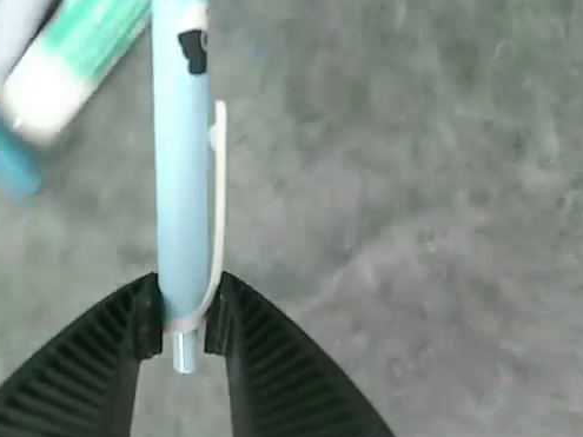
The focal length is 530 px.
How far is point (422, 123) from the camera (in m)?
0.160
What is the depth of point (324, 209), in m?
0.174
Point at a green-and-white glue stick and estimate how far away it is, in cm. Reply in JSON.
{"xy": [101, 15], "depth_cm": 13.6}
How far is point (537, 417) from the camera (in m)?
0.212
